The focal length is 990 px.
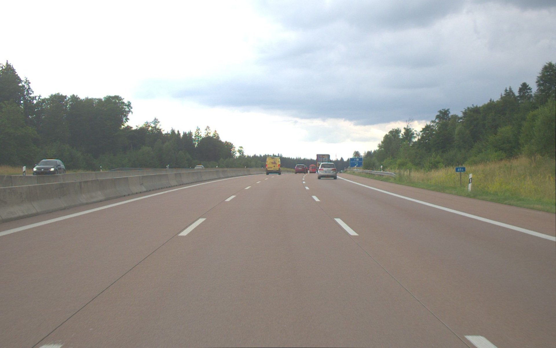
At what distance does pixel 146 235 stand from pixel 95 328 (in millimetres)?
11048

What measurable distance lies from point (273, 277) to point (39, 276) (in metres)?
3.02

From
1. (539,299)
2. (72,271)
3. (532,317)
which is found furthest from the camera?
(72,271)

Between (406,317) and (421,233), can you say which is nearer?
(406,317)

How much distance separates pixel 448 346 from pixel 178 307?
10.4 feet

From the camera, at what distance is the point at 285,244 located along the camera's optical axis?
17.9m

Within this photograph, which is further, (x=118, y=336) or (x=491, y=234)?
(x=491, y=234)

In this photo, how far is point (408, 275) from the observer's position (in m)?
13.2

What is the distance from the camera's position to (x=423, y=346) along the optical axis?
819 centimetres

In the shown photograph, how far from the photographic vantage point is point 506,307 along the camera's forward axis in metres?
10.5

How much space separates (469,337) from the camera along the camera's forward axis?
8.61 meters

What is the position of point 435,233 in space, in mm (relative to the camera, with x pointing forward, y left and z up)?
(20822, -3344, -1311)

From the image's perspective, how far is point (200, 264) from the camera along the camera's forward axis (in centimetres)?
1439

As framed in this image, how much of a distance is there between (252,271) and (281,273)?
0.42 meters

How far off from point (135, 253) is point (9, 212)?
876 cm

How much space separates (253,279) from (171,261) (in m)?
2.50

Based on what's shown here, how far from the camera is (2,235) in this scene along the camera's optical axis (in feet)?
63.9

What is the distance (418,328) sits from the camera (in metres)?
9.03

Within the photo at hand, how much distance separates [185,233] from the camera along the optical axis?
65.6 ft

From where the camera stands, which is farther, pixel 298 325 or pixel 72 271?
pixel 72 271

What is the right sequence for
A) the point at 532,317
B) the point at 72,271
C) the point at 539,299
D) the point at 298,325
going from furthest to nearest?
the point at 72,271, the point at 539,299, the point at 532,317, the point at 298,325

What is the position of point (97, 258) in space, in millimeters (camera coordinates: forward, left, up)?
(15198, 2737, -1332)

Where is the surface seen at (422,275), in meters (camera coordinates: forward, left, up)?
(13.23, -1.95, -1.39)
